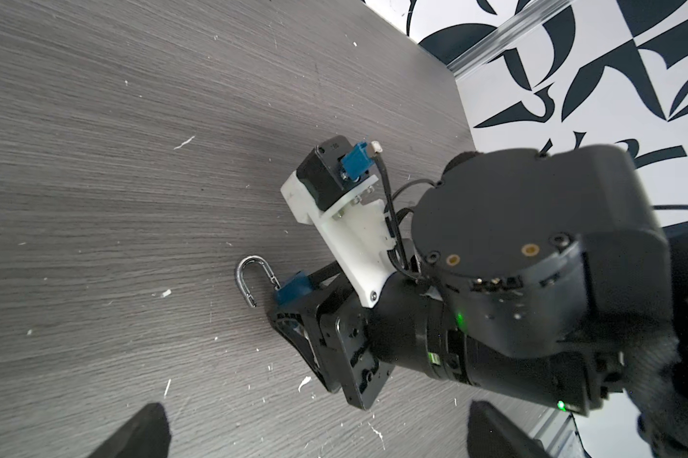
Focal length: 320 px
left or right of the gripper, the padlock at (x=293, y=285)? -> left
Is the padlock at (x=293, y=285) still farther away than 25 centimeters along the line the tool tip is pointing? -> no
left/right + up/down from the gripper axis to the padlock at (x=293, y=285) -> left 1.4 centimeters, down 7.1 centimeters
